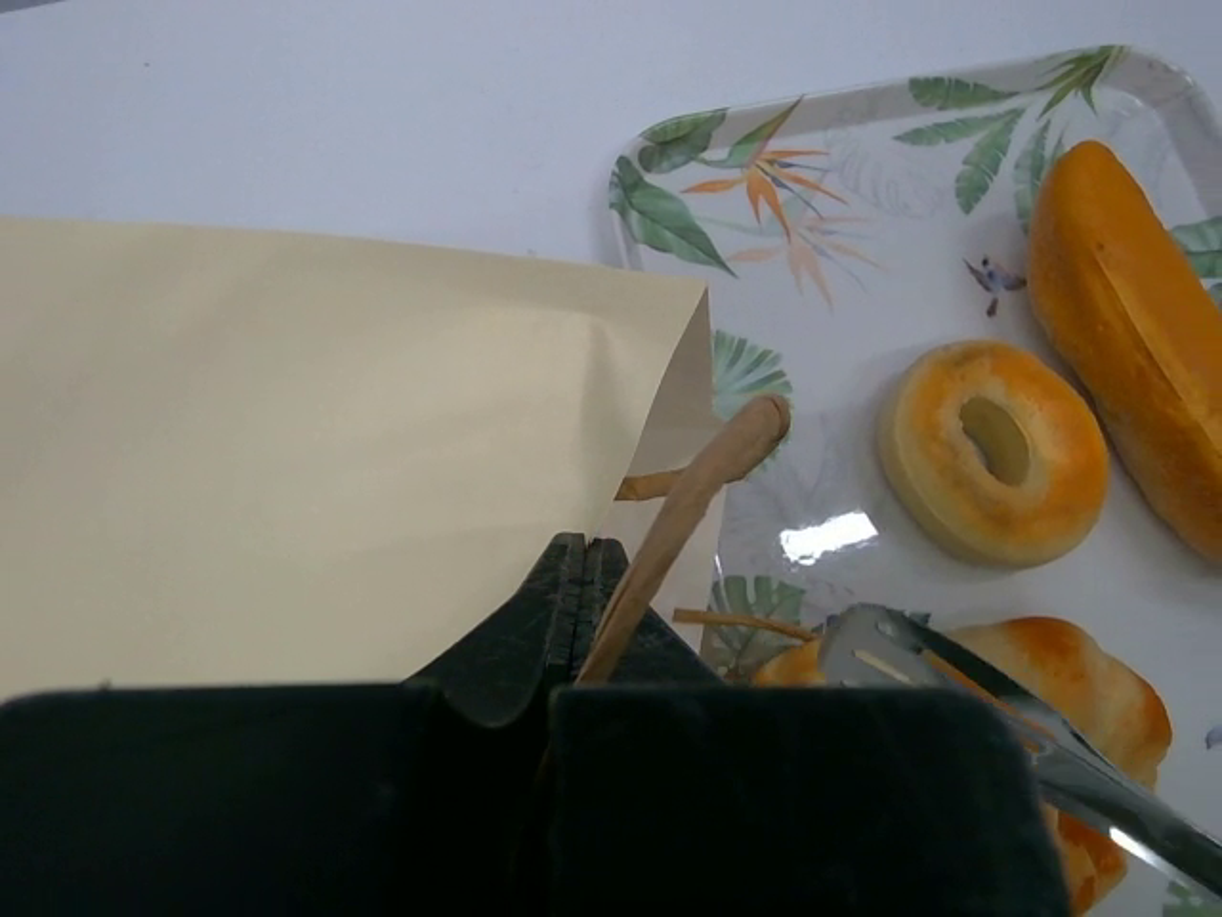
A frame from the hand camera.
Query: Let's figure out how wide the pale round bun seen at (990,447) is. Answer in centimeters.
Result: 9.3 cm
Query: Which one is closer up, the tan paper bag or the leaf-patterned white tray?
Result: the tan paper bag
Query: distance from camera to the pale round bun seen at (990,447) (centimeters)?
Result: 30.8 cm
